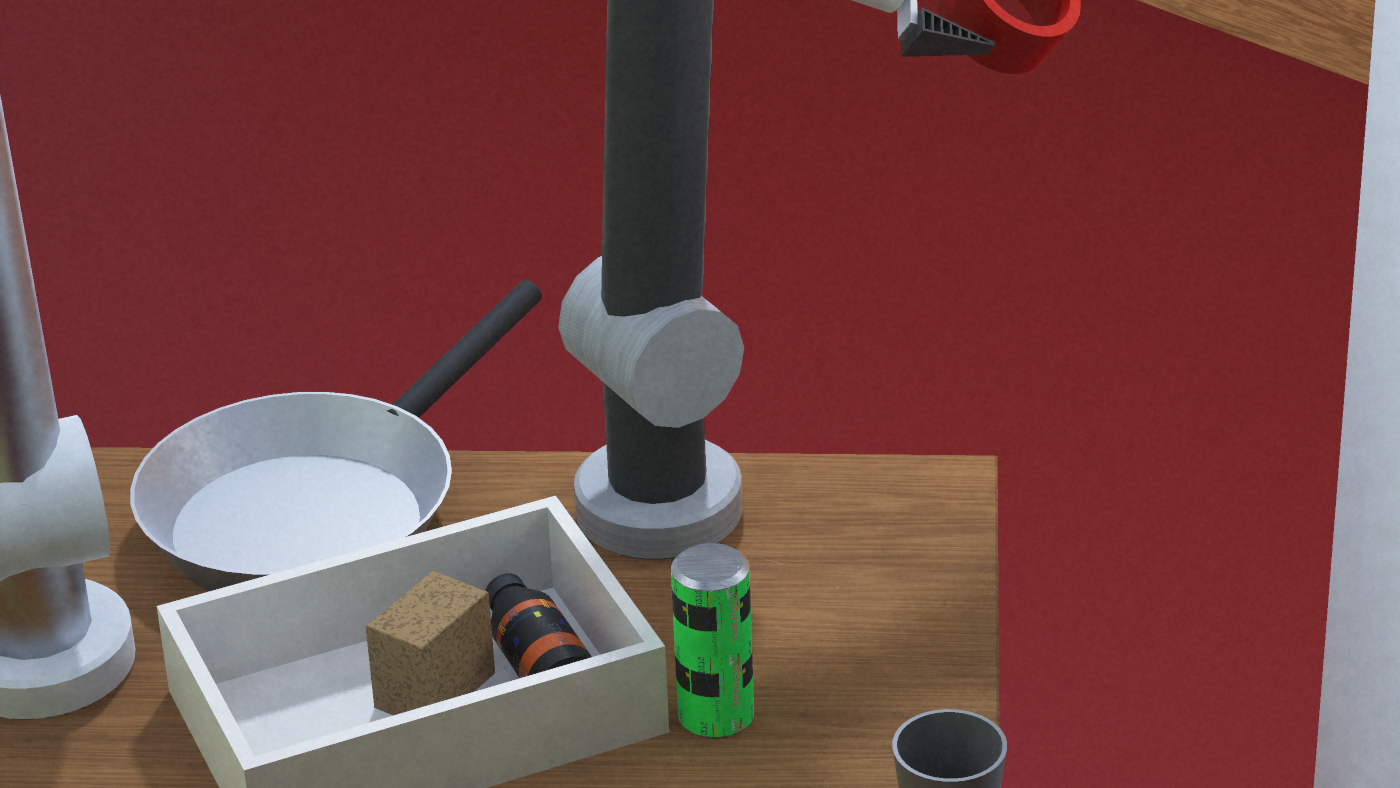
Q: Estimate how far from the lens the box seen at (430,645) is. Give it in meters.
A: 2.43
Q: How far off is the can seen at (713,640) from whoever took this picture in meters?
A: 2.40
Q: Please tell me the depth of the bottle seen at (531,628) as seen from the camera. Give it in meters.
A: 2.48
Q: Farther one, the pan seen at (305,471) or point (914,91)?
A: point (914,91)
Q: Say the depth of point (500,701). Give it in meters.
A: 2.38
